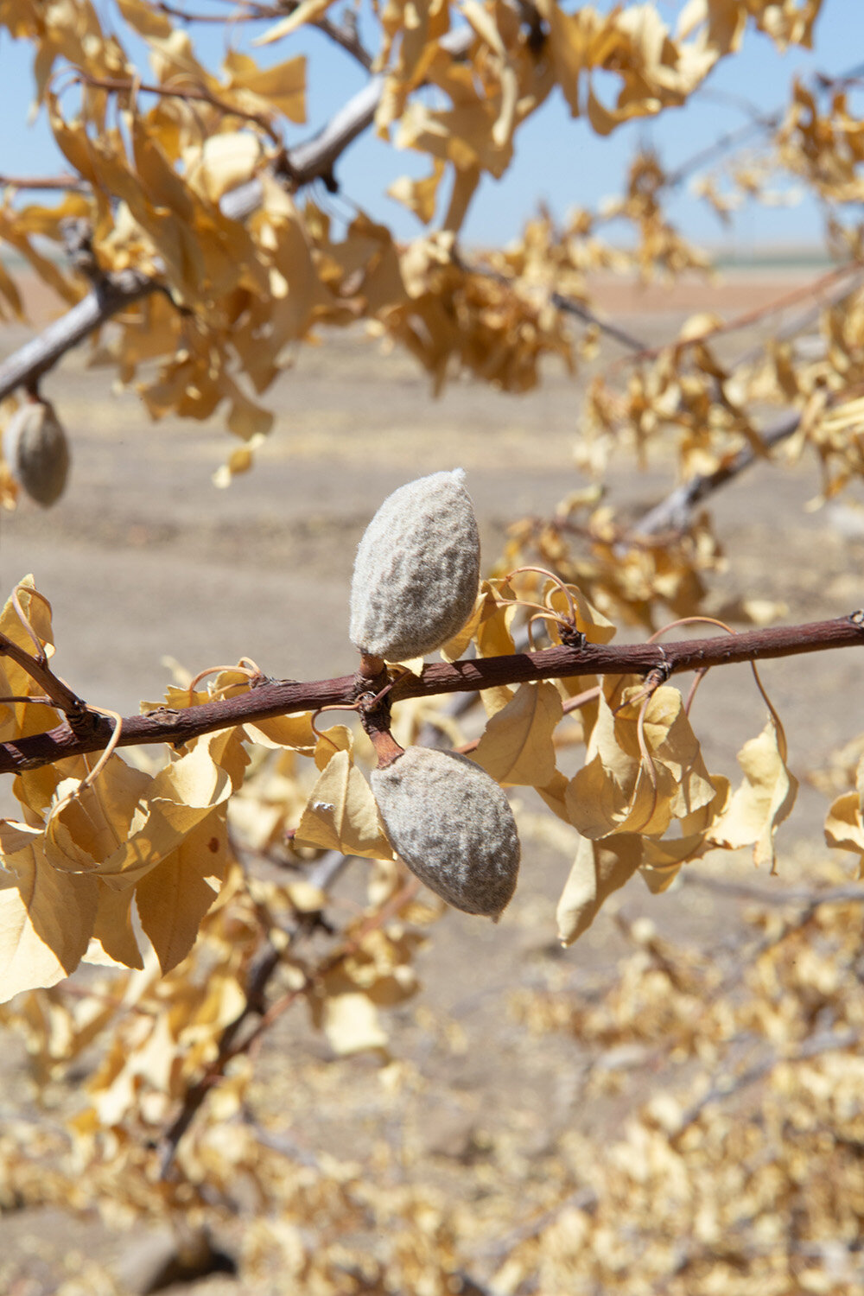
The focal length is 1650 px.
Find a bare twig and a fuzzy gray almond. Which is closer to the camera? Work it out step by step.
Bare twig: pixel (248, 1011), depth ≈ 53.9 cm
Fuzzy gray almond: pixel (416, 569), depth ≈ 28.2 cm
Depths: 28.2 < 53.9
Closer to the camera: fuzzy gray almond
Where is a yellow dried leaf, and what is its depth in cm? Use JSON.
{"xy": [183, 889], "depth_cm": 30.2}
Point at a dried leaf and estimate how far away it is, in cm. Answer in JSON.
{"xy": [759, 796], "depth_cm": 33.1}
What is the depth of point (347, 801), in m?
0.290
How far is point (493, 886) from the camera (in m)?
0.284
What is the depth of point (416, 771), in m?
0.280
